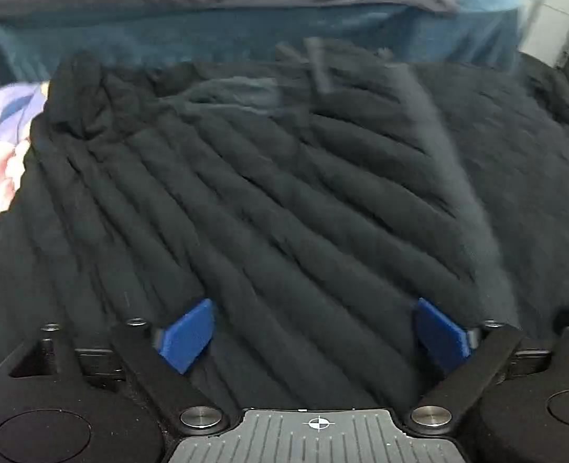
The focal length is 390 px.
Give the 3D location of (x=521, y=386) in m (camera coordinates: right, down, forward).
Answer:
(0.044, 0.030, 0.060)

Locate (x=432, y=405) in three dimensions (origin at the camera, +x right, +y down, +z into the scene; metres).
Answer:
(0.028, 0.034, 0.066)

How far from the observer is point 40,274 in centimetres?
20.1

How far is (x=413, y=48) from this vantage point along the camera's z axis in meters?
0.692

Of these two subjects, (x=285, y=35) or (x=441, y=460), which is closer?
(x=441, y=460)

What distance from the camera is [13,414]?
0.053 metres

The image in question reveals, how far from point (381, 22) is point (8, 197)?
69.0 centimetres

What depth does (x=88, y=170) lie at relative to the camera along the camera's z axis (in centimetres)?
25.0

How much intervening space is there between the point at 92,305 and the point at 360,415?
175 mm

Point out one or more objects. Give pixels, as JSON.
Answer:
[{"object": "large black quilted jacket", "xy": [279, 188]}]

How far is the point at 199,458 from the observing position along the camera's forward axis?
54mm

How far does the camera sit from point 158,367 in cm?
8.2

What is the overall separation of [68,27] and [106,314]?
3.381 feet

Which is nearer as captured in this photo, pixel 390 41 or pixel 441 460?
pixel 441 460

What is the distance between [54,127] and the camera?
27.1 centimetres

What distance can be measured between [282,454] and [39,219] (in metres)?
0.238

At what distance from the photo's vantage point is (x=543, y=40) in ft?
3.612

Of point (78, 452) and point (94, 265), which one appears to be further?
point (94, 265)
